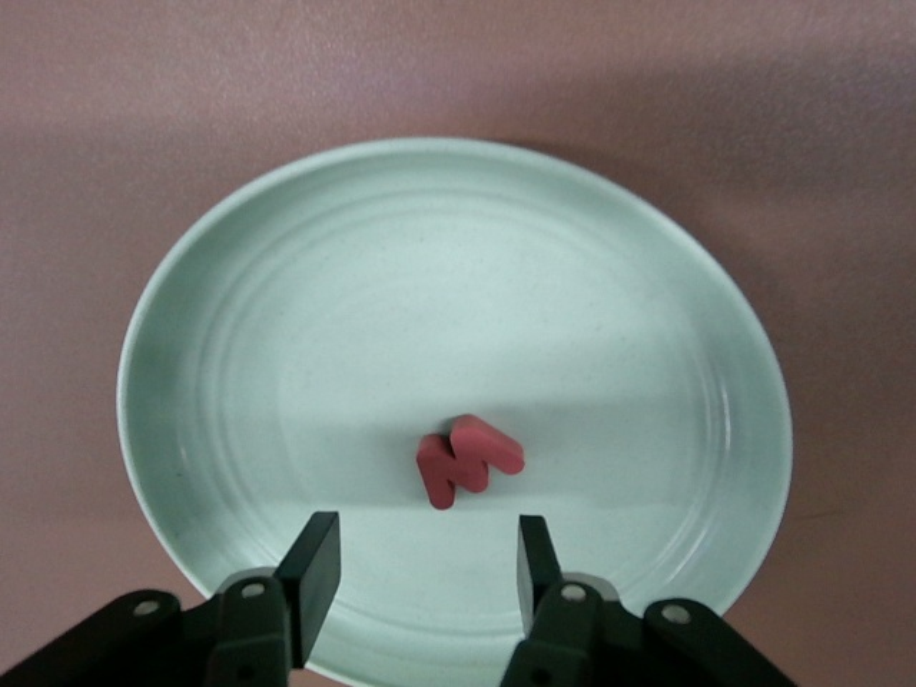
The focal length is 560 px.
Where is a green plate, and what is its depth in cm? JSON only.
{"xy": [202, 286], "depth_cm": 16.1}
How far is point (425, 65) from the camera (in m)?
0.14
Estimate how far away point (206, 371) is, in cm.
18.1
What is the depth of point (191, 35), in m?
0.15
